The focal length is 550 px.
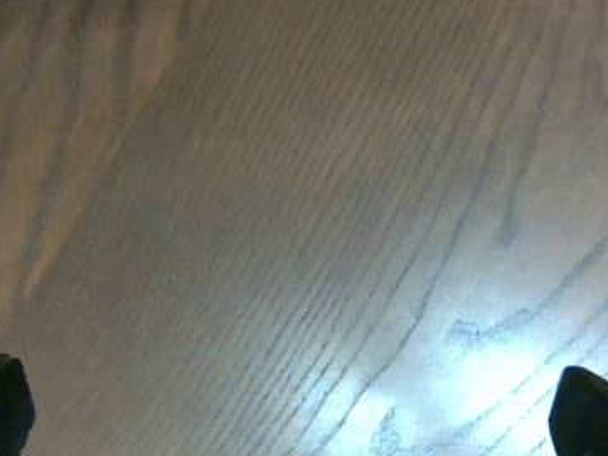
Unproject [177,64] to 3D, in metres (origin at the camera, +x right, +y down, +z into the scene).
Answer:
(-0.056, -0.072, 0.237)

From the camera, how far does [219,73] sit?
0.239 metres

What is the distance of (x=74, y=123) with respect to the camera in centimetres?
23.9

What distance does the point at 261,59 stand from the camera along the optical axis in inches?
9.40

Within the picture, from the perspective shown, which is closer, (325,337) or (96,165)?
(96,165)

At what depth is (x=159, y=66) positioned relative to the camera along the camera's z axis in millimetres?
236

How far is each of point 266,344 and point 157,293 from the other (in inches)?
2.26

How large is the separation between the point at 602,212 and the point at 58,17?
0.264 m

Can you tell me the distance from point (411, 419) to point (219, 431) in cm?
9.5

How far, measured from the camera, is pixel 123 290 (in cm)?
25.5

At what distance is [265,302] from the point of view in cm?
26.0

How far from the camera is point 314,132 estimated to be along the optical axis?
0.246 metres

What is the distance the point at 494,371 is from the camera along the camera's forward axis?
0.275 meters

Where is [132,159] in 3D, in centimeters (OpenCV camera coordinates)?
(-7.8, -3.1, 24.3)

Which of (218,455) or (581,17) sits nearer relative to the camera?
(581,17)

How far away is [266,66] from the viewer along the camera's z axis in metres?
0.239

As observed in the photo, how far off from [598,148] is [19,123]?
0.265 metres

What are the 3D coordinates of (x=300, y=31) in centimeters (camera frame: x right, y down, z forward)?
(-0.2, -8.7, 23.7)

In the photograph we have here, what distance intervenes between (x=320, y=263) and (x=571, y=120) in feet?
0.436

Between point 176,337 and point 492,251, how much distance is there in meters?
0.156
